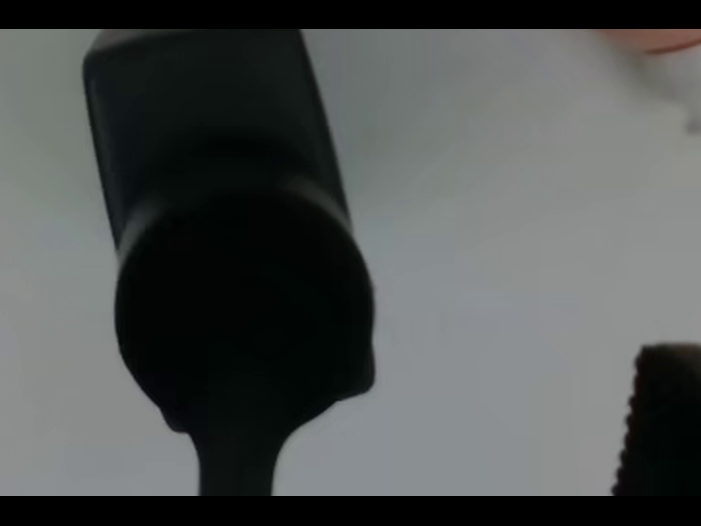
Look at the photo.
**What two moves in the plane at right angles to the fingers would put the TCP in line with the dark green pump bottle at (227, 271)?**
left 0.2 cm; up 0.6 cm

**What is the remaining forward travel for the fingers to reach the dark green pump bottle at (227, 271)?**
approximately 1.3 cm

